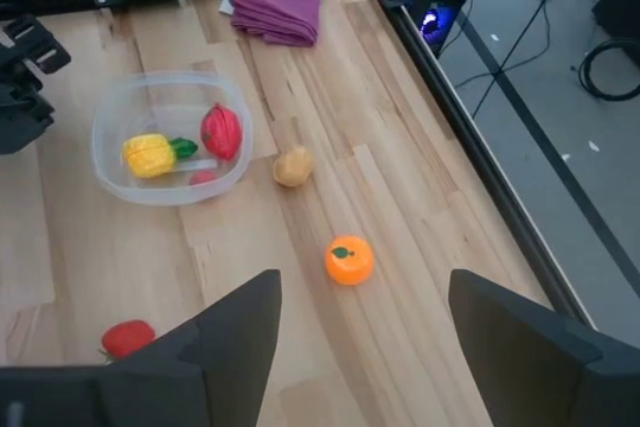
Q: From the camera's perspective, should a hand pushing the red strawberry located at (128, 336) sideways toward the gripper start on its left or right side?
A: Left.
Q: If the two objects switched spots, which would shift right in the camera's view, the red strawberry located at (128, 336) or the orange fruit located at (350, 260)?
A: The red strawberry.
